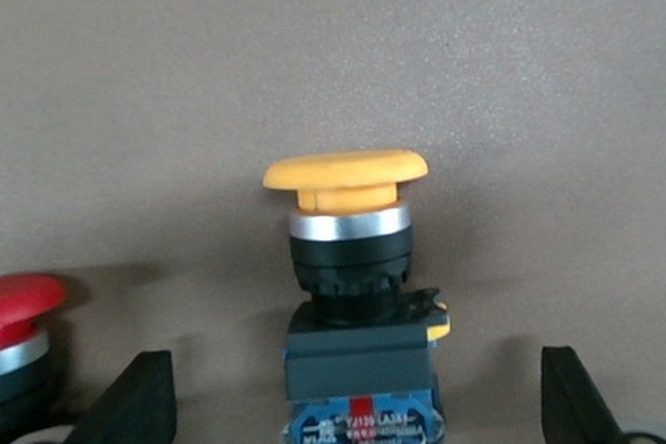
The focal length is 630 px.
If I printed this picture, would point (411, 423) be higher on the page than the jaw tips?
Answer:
no
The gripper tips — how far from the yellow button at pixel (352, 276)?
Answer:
approximately 2.9 cm
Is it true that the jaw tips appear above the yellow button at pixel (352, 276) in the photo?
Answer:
no
